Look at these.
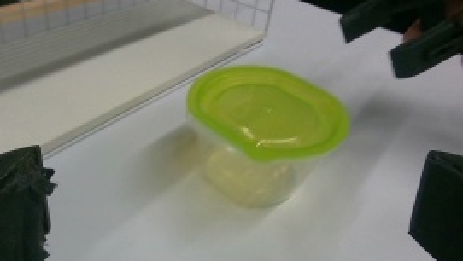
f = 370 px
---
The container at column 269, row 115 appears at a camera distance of 10.0 inches.
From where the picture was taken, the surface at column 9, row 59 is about 13.0 inches away.
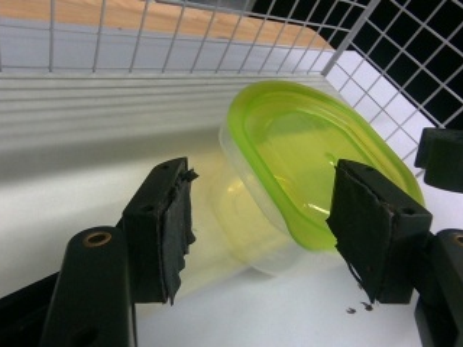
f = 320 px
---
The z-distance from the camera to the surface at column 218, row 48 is 12.1 inches.
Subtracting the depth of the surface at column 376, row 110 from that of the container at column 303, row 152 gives -9.3 inches.
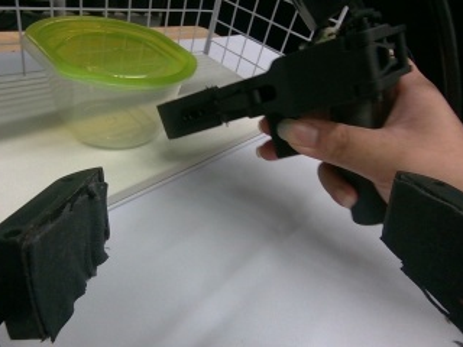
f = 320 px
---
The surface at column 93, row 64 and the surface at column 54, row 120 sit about 2.0 inches from each other.
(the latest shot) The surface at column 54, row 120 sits 8.9 inches from the camera.
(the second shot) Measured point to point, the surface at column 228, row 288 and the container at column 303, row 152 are 3.3 inches apart.
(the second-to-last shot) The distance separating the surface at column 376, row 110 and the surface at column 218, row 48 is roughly 8.8 inches.
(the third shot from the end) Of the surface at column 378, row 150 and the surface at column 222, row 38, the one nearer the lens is the surface at column 378, row 150.
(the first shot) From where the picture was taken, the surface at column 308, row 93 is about 10.9 inches away.
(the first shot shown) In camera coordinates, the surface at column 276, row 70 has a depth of 11.4 inches.
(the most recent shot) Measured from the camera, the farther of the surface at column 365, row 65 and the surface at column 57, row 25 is the surface at column 57, row 25.
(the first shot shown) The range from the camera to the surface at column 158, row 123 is 12.4 inches.
